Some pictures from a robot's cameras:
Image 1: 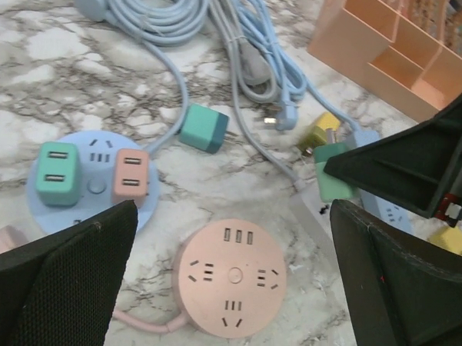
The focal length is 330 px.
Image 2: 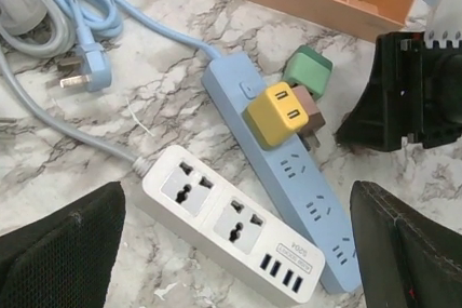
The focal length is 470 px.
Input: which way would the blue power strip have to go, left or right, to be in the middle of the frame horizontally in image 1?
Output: right
